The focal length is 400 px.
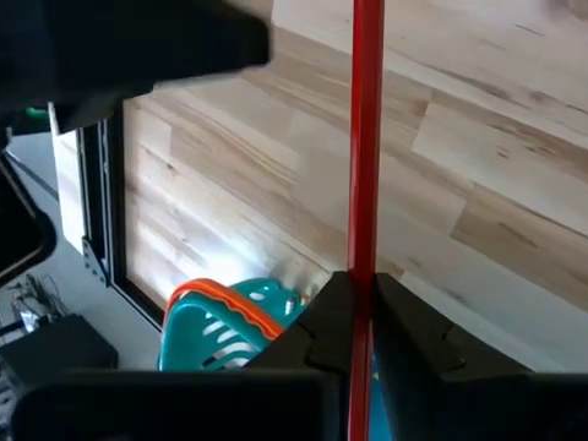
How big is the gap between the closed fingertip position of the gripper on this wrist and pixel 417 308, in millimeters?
29

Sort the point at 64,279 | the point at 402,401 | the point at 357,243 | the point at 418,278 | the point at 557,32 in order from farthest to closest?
the point at 64,279, the point at 418,278, the point at 557,32, the point at 357,243, the point at 402,401

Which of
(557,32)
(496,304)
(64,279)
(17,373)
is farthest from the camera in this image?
(64,279)

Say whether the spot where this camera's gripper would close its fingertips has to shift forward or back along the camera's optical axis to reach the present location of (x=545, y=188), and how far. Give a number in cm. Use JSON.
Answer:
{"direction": "forward", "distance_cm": 11.2}

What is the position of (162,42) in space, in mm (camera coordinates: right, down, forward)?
(-28, -38, 87)

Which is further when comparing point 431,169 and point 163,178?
point 163,178

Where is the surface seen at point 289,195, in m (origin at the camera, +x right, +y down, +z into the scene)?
(-0.003, -0.022, 0.357)

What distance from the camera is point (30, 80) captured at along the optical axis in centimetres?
8.5

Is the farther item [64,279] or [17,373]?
[64,279]

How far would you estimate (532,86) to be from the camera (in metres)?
0.209

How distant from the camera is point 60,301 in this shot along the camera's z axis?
3.434m

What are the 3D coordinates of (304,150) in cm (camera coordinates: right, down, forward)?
(0.9, -5.8, 32.9)

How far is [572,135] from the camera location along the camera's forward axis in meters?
0.203

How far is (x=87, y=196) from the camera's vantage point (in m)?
0.575

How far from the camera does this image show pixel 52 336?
9.658ft

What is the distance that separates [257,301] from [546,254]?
9.27 inches

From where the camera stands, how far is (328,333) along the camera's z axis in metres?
0.070

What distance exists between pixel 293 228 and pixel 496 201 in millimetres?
182

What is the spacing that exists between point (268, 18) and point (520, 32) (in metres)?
0.184

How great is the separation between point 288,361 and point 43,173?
3417 millimetres

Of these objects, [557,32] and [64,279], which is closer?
[557,32]

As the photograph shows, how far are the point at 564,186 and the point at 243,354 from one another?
37.6 centimetres

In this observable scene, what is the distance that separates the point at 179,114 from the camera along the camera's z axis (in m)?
0.422

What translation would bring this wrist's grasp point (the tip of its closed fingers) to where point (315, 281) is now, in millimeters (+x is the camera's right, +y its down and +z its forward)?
(0, 37, 263)

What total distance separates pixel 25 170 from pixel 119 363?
160.5 centimetres

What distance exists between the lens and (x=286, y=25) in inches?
11.89

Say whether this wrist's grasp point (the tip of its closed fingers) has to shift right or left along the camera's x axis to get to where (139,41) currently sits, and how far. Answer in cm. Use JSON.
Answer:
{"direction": "left", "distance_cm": 5.3}
